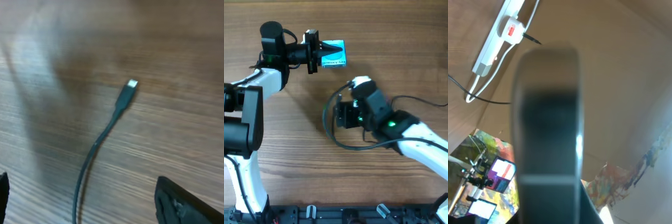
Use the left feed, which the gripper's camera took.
What's the distance from the claw tips to the charger at (98, 140)?
1. 111 millimetres
2. 68 millimetres
3. 41 millimetres
4. 183 millimetres
1
